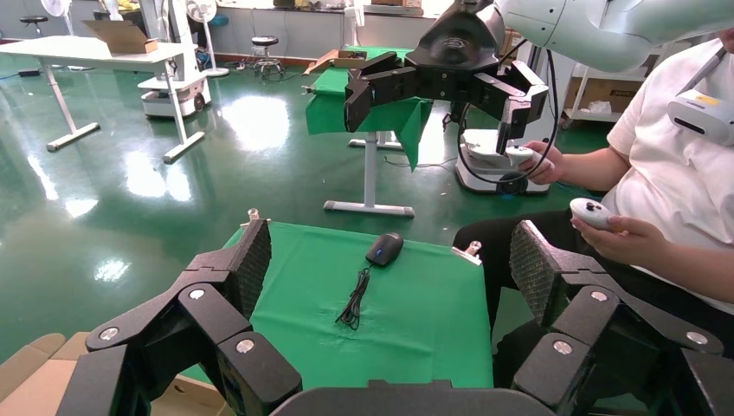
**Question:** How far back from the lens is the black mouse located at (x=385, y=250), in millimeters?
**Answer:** about 860 mm

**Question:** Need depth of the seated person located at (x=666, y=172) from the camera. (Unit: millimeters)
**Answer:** about 650 mm

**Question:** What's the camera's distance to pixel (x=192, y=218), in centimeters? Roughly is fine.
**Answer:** about 239 cm

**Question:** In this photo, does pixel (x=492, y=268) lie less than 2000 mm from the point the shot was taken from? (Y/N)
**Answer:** Y

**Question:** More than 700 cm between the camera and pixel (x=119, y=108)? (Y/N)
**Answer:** N

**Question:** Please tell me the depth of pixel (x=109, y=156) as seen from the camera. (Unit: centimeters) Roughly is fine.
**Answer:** about 304 cm

